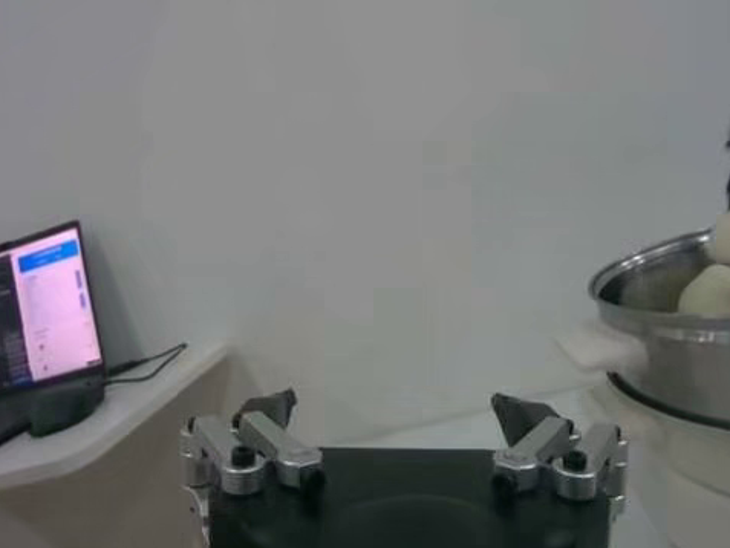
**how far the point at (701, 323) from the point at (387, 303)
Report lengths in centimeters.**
49.9 cm.

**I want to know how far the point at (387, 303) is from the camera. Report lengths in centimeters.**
75.8 cm.

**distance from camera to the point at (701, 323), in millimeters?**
285 mm.

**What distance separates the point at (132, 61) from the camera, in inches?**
29.6 in.

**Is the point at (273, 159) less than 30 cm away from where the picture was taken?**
No.

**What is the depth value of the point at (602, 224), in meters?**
0.685 m.

